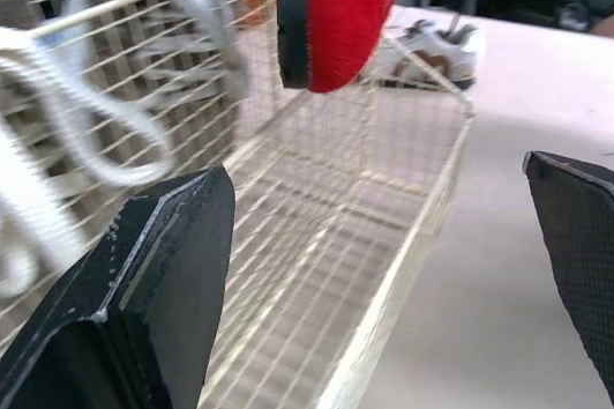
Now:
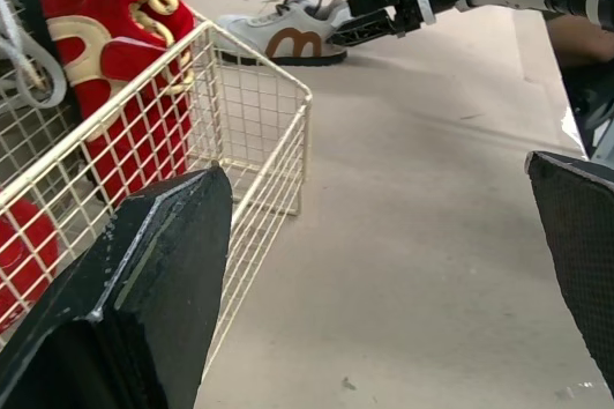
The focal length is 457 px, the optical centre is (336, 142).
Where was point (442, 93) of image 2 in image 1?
[580, 126]
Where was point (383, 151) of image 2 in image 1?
[521, 182]
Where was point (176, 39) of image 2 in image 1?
hidden
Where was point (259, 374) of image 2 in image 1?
[404, 401]
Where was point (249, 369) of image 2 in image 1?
[394, 393]
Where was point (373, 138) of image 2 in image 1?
[508, 167]
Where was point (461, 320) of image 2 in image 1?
out of view
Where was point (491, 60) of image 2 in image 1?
out of view
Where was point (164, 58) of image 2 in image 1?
hidden
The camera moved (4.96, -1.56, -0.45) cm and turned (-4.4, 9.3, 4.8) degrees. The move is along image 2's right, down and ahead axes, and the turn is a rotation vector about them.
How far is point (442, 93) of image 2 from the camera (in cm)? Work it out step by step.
Match in image 1: (580, 126)
Lens distortion: small
Corrected for the turn = (580, 126) rotated by (4.4, -9.3, -4.8) degrees = (490, 77)
Parallax in x = 490 - 442 = 48 px
Pixels from centre = 490 - 336 = 154 px
Depth = (focal length · move right - pixels from centre · move ahead) / parallax = (457 · 4.96 - 154 · (-0.45)) / 48 = (2266.72 - (-69.3)) / 48 = 2336.02 / 48 = 48.7 cm
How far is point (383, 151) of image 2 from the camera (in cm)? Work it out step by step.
Match in image 1: (521, 182)
Lens distortion: small
Corrected for the turn = (521, 182) rotated by (4.4, -9.3, -4.8) degrees = (440, 134)
Parallax in x = 440 - 383 = 57 px
Pixels from centre = 440 - 336 = 104 px
Depth = (focal length · move right - pixels from centre · move ahead) / parallax = (457 · 4.96 - 104 · (-0.45)) / 57 = (2266.72 - (-46.8)) / 57 = 2313.52 / 57 = 40.6 cm
